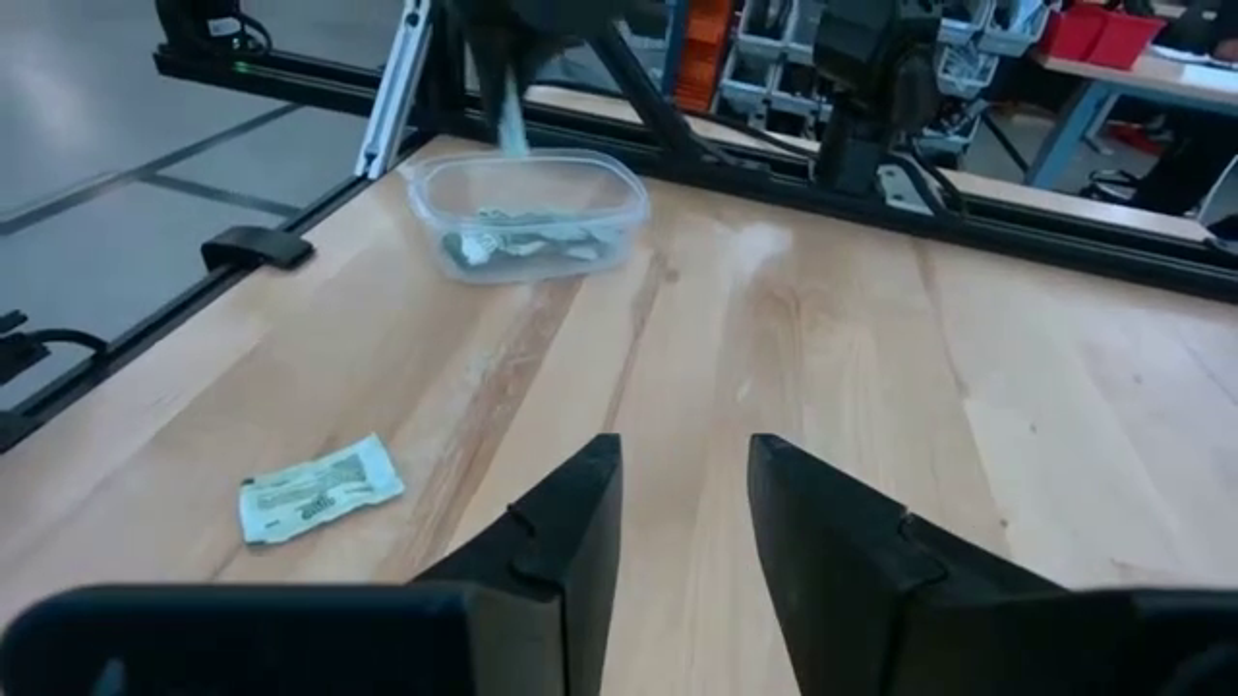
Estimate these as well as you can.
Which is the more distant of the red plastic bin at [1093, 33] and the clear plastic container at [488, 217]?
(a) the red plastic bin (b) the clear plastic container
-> (a)
